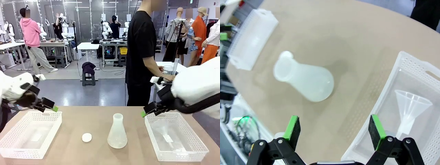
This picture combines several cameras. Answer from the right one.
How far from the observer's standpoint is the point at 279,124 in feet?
1.293

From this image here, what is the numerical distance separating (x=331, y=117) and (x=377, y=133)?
0.820ft

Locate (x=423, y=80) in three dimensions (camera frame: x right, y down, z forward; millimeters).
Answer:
(258, -12, 279)

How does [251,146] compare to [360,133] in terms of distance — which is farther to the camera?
[251,146]

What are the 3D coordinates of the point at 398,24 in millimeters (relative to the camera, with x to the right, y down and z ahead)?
(219, -194, 332)

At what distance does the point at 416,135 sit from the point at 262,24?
2.610ft

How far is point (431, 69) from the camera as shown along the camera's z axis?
0.731 feet

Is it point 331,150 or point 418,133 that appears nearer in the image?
point 418,133

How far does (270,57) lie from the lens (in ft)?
1.536

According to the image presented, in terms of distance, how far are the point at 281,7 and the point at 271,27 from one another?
149 mm

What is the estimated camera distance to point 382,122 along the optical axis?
297 mm

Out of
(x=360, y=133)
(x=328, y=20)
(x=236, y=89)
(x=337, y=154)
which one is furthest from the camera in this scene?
(x=236, y=89)

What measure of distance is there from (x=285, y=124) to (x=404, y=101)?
372 mm

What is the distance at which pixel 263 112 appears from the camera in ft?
1.409

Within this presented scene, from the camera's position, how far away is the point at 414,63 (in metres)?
0.246

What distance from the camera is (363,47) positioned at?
1.156 feet

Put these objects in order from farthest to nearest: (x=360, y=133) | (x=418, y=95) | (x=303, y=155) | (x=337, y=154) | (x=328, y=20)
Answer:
(x=328, y=20)
(x=303, y=155)
(x=337, y=154)
(x=418, y=95)
(x=360, y=133)

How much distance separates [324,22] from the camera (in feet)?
1.358

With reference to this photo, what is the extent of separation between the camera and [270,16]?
43.8cm

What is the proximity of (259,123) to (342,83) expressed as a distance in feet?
1.848

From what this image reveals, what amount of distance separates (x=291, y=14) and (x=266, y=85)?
0.333 meters

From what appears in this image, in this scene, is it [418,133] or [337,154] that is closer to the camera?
[418,133]

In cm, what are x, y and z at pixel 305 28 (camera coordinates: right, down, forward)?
(-9.7, -21.2, 43.5)
